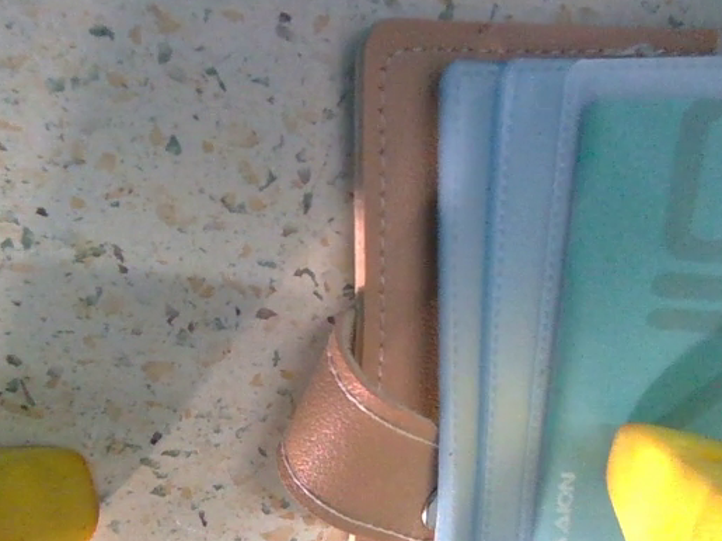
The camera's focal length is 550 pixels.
[request] Depth estimate for the teal card at (x=665, y=282), please.
A: 88 mm
B: 190 mm
[reply] A: 88 mm
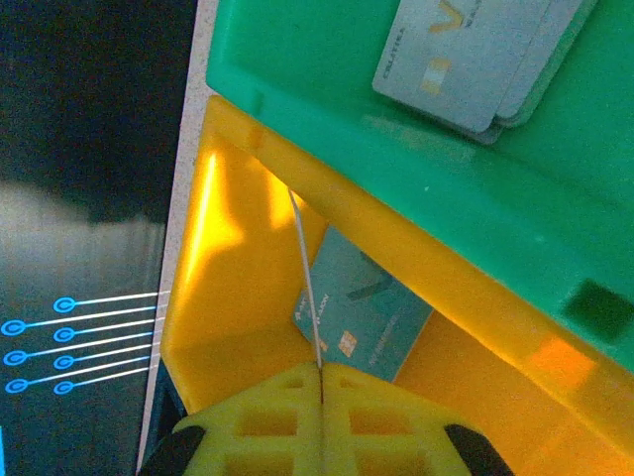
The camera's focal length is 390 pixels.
[request] Depth estimate for the point at (x=47, y=108), please.
A: 455 mm
B: 283 mm
[reply] B: 283 mm
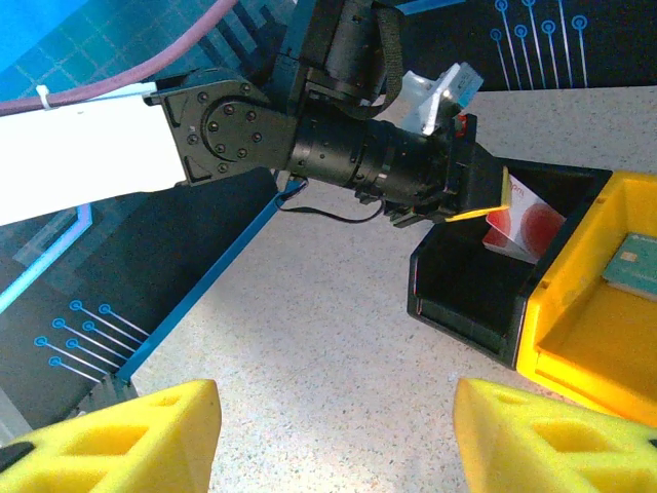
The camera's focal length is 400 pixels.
[request] Depth estimate for the teal card at (x=635, y=262), please.
A: 518 mm
B: 782 mm
C: 343 mm
D: 1182 mm
[reply] C: 343 mm
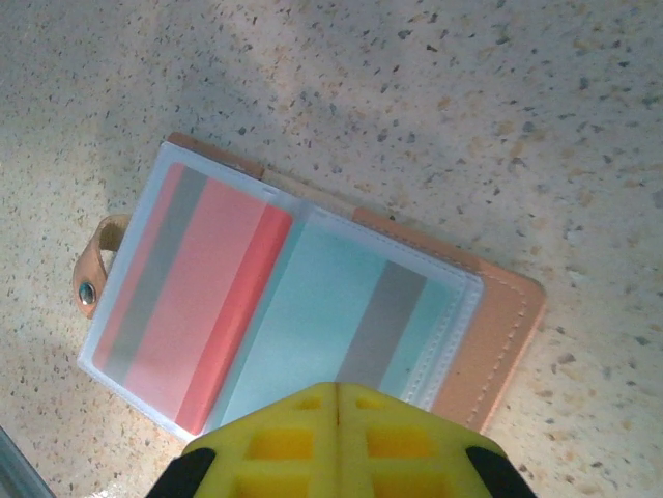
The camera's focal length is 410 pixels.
[request] Depth estimate for the red card at (x=197, y=301), please.
A: 146 mm
B: 268 mm
C: 43 mm
D: 80 mm
[reply] A: 146 mm
